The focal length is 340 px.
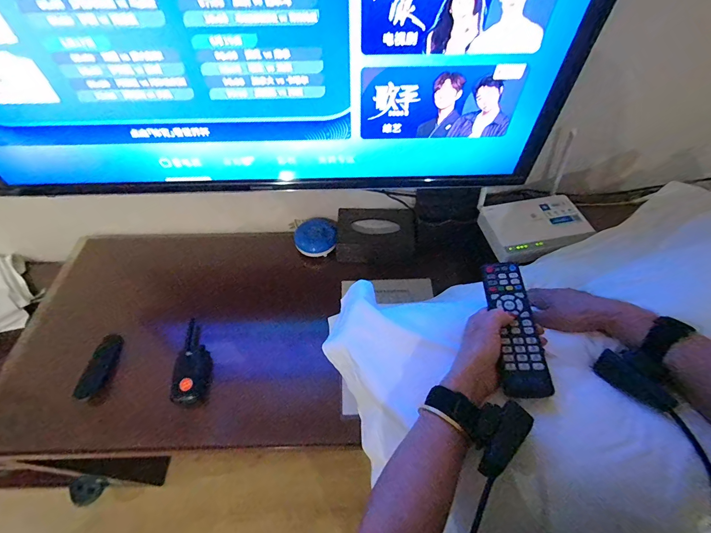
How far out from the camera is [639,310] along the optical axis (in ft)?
1.30

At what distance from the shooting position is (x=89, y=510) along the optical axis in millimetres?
1071

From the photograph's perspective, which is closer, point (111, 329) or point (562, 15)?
point (562, 15)

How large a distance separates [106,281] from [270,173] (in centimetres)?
53.7

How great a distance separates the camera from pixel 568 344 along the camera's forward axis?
1.362ft

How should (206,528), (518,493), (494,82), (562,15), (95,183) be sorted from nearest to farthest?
1. (518,493)
2. (562,15)
3. (494,82)
4. (95,183)
5. (206,528)

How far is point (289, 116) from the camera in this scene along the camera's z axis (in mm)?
519

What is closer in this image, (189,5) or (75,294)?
(189,5)

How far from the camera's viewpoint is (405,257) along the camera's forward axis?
2.691ft

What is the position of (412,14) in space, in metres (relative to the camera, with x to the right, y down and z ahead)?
(0.069, -0.306, 0.415)

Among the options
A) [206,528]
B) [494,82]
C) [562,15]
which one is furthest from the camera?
[206,528]

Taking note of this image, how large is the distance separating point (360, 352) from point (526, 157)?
43.9 cm

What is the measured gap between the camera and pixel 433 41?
1.446 ft

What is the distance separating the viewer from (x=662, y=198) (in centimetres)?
59.4

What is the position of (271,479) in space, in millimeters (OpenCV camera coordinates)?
(-277, 701, 1121)

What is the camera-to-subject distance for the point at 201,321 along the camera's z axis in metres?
0.88

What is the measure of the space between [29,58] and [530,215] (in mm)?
863

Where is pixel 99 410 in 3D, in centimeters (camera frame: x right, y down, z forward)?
(-50.1, 28.2, 66.6)

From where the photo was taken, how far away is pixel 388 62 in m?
0.46

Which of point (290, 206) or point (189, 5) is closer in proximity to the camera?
point (189, 5)

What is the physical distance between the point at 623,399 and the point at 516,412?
127 mm

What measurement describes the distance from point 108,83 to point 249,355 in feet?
2.17

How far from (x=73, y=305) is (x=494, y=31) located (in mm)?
987
